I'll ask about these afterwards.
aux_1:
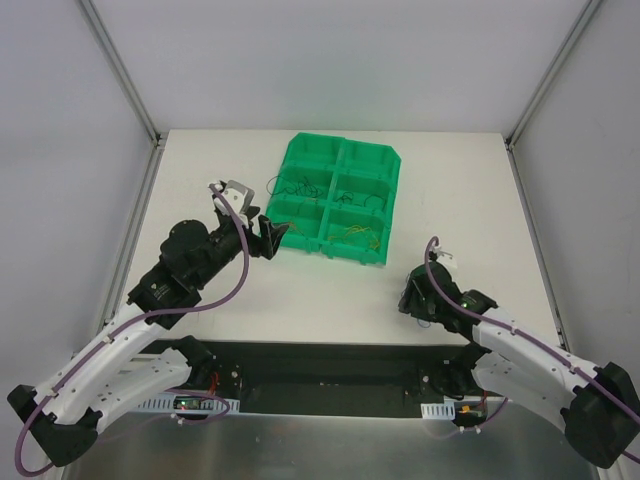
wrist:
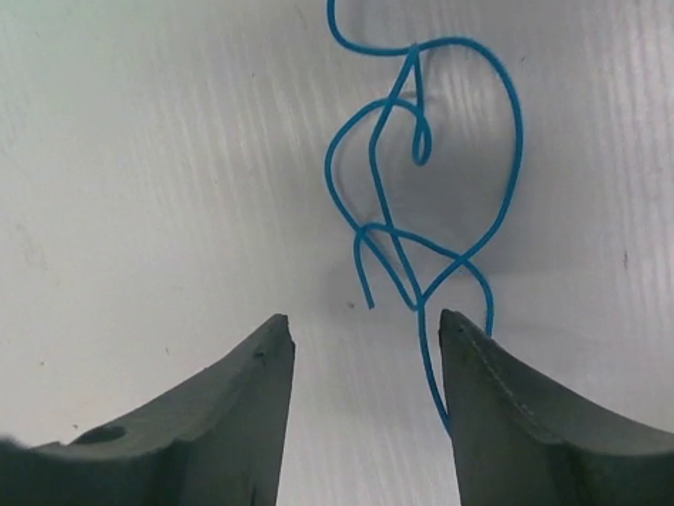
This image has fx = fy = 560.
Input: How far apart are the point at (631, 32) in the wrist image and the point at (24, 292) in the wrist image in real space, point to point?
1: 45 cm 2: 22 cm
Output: 2
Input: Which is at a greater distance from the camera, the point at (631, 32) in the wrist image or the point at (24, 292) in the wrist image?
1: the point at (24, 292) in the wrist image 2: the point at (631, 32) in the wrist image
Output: 1
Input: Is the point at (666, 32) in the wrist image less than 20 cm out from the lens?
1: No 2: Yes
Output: 2
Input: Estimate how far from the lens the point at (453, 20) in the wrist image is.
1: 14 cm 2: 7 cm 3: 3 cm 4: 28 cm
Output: 1
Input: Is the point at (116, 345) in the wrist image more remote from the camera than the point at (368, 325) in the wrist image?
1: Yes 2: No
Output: 1
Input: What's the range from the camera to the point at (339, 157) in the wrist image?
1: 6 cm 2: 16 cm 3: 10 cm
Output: 2
